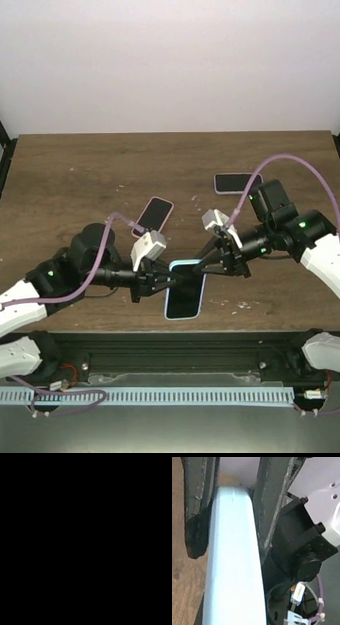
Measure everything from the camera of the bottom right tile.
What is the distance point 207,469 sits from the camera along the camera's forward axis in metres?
0.095

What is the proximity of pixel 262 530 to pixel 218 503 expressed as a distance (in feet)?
0.054

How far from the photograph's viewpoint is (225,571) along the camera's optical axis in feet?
0.230

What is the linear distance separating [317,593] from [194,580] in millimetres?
235

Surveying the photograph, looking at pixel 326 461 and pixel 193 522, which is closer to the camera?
pixel 193 522

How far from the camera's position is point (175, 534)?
47.1 cm

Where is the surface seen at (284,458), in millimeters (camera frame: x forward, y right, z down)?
(97, 9, -25)

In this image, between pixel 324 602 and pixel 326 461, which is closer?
pixel 324 602

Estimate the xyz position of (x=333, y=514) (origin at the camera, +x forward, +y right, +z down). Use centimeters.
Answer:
(36.8, 8.9, -3.0)

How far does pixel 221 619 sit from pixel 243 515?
0.035 metres

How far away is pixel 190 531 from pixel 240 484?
64.7cm

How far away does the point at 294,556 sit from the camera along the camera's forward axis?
0.389 metres

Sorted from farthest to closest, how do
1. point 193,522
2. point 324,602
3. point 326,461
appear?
1. point 326,461
2. point 324,602
3. point 193,522

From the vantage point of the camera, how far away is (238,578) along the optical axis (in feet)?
0.227

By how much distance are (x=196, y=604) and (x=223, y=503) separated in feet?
1.108

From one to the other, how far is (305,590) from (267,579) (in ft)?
0.381

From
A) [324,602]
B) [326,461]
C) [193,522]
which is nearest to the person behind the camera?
[193,522]

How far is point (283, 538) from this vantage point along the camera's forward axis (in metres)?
0.395

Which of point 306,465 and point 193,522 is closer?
point 193,522

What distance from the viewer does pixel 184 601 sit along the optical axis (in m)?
0.400

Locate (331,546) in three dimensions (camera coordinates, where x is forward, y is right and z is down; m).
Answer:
(0.387, 0.091, 0.006)

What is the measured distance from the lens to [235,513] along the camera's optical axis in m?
0.088

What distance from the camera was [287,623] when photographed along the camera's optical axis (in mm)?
464
